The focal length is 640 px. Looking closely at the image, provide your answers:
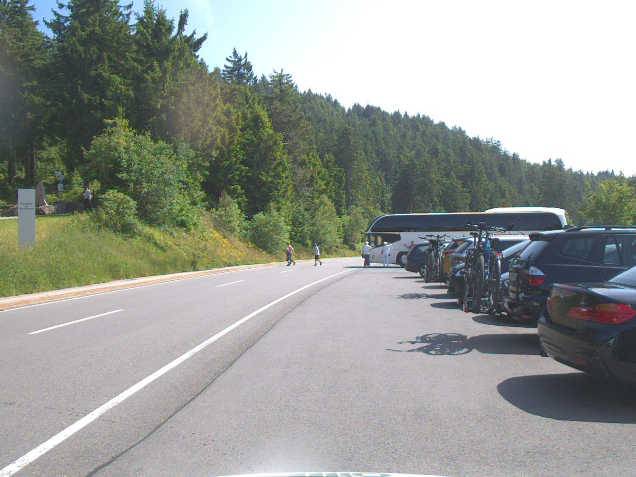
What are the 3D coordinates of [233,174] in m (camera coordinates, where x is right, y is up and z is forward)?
(-8.81, 6.34, 66.44)

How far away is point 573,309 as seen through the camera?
6422mm

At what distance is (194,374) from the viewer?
741 centimetres

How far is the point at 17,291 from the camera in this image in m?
21.7

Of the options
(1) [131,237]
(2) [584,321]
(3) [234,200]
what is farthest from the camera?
(3) [234,200]

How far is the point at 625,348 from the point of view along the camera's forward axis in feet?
18.8

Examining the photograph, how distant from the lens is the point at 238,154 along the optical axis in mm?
67693

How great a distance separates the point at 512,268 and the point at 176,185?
40.5 metres

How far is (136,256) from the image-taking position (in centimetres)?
3346

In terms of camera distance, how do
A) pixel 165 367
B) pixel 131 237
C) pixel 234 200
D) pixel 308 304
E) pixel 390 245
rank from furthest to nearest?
pixel 234 200, pixel 390 245, pixel 131 237, pixel 308 304, pixel 165 367

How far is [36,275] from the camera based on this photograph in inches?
915

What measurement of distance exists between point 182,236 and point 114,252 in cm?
1352

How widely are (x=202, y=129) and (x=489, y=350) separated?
54611 mm

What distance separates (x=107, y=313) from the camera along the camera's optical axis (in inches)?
564

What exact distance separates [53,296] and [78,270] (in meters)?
7.53

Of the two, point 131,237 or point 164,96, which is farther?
point 164,96

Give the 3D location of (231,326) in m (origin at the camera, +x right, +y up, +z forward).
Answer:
(-1.55, -1.51, 11.49)

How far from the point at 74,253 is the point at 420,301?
1854 cm

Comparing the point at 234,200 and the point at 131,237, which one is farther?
the point at 234,200

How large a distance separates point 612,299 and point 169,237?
126 ft

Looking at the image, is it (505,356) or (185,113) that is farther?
(185,113)

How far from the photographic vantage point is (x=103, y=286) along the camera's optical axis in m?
24.3

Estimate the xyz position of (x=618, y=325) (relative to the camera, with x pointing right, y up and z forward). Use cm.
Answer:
(270, -74, 583)
